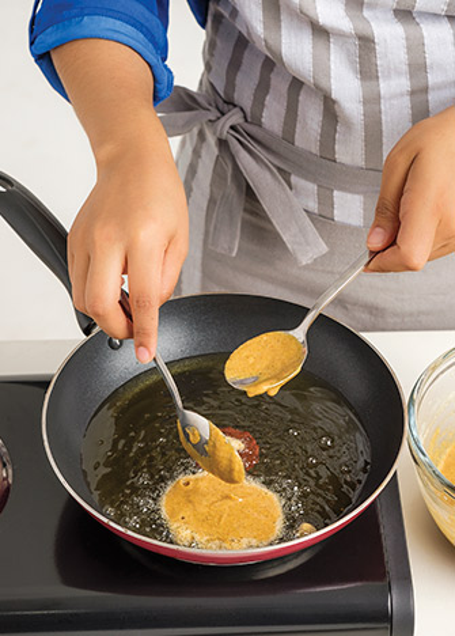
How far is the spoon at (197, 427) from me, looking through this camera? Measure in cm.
80.4 cm
